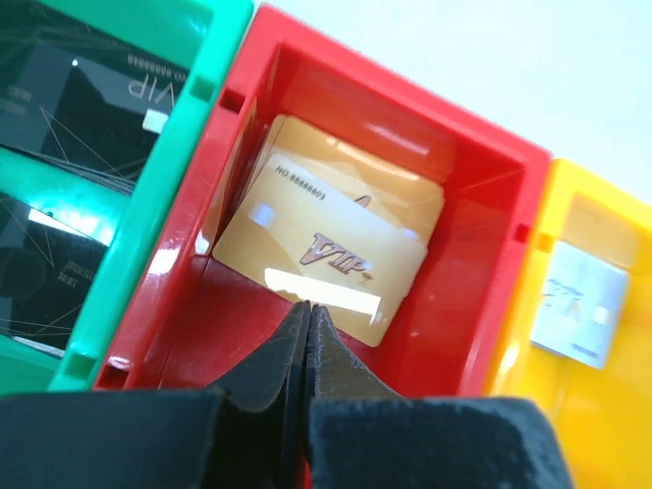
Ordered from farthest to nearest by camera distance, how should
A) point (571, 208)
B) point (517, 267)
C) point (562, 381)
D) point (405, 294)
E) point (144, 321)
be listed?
point (562, 381), point (405, 294), point (571, 208), point (517, 267), point (144, 321)

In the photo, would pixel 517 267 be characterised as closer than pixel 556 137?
Yes

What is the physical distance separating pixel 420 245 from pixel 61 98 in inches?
6.51

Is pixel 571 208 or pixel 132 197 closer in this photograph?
pixel 132 197

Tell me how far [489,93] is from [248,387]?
22.8 centimetres

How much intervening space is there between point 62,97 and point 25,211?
0.052 meters

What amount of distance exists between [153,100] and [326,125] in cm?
7.3

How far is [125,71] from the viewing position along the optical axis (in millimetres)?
162

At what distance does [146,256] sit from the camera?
0.382 ft

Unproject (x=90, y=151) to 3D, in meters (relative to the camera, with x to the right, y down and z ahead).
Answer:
(-0.098, -0.039, 0.159)

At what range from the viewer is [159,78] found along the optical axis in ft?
0.537

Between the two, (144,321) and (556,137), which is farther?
(556,137)

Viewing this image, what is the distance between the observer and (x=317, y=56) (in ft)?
0.427

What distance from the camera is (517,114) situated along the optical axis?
0.786 feet

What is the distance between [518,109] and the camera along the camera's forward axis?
0.240m

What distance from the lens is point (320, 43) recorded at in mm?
131

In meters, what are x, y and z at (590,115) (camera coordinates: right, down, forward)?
(0.166, -0.085, 0.252)

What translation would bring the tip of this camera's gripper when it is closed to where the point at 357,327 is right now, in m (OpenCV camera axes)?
(0.020, 0.013, 0.036)

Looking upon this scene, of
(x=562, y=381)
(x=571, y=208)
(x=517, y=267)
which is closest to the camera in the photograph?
(x=517, y=267)

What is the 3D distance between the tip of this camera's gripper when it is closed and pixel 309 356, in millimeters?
53

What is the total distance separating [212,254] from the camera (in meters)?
0.185

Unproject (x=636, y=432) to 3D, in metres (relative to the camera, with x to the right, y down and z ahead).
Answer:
(0.147, 0.090, 0.191)

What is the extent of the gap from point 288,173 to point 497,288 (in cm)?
9.8

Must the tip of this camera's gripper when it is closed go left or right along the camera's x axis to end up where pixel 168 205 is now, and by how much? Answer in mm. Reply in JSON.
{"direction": "left", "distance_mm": 41}

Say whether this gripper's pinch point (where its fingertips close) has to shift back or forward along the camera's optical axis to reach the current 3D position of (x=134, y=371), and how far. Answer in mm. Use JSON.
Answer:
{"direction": "back", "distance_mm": 35}

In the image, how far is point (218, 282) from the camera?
0.192m

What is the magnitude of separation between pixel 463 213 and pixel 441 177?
20 mm
